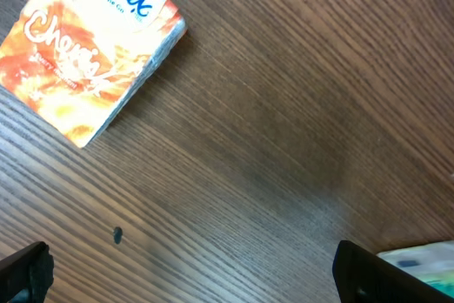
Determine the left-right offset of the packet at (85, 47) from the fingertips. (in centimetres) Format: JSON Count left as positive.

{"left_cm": 4.3}

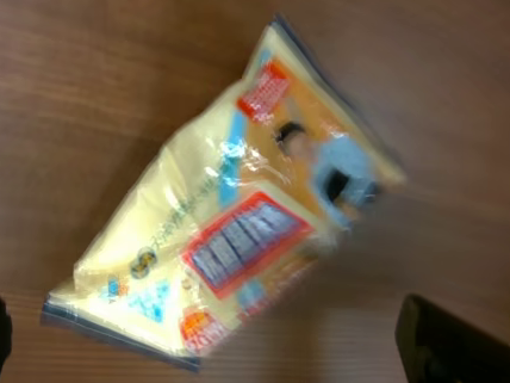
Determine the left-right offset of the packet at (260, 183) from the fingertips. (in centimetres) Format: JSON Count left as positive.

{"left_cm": -2.9}

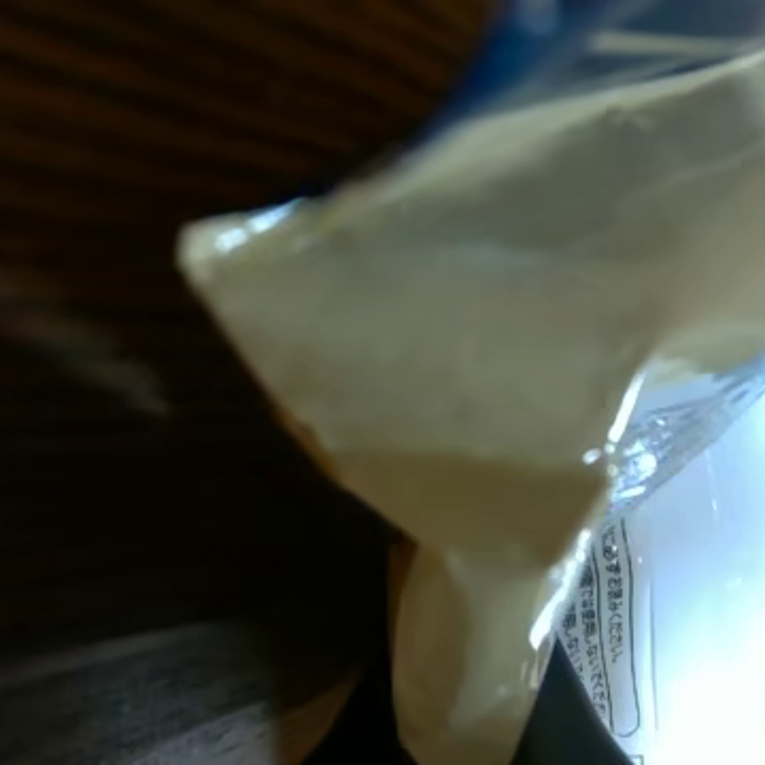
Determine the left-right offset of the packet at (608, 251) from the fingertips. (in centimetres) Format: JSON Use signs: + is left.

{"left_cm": -1.4}

